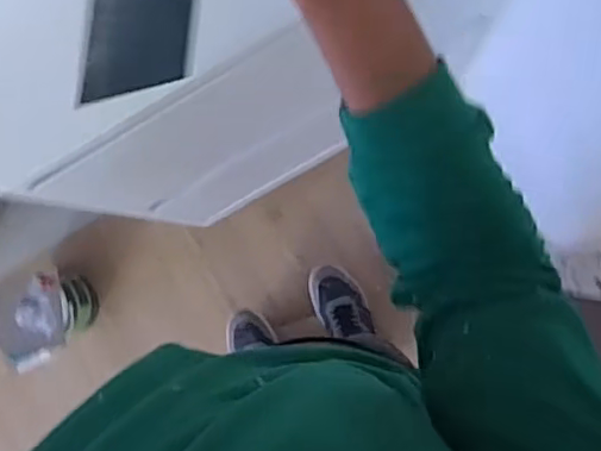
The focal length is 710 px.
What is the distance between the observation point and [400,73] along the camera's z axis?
15.42 inches

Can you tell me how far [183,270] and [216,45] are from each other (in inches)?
43.59

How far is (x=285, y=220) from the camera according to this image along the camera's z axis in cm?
181.7

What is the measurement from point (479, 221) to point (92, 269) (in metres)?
1.540

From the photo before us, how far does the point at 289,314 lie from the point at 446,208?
1443 mm

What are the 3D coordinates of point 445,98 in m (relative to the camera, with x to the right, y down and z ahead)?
(0.083, -0.072, 0.408)

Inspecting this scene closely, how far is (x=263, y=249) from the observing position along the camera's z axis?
1.837 metres

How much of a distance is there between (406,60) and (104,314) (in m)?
1.568

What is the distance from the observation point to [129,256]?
1814 millimetres

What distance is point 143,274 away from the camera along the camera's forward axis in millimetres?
1776

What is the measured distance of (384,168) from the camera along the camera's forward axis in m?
0.422

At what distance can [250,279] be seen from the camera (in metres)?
1.853

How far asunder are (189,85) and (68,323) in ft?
3.709

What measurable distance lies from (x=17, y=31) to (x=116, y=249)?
3.936 feet

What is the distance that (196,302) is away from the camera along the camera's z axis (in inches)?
66.91

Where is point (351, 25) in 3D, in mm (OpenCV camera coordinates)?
(26, -101, 364)

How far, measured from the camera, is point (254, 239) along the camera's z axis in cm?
183.7

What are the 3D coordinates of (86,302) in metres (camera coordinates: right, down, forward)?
(-0.543, 0.199, 1.791)
